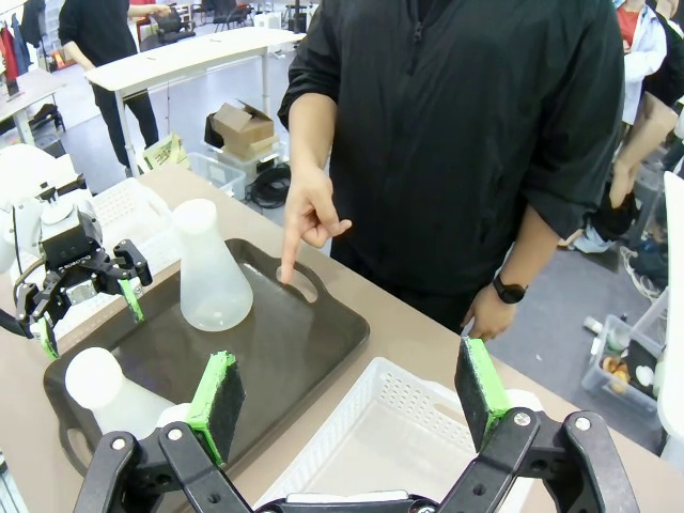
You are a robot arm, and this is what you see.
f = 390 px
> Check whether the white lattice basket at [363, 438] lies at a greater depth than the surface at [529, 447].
yes
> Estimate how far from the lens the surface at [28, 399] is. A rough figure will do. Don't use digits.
forty centimetres
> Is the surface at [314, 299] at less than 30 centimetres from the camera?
no
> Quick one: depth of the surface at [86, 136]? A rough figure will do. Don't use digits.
two hundred eighty-seven centimetres
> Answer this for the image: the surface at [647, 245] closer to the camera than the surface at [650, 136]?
no
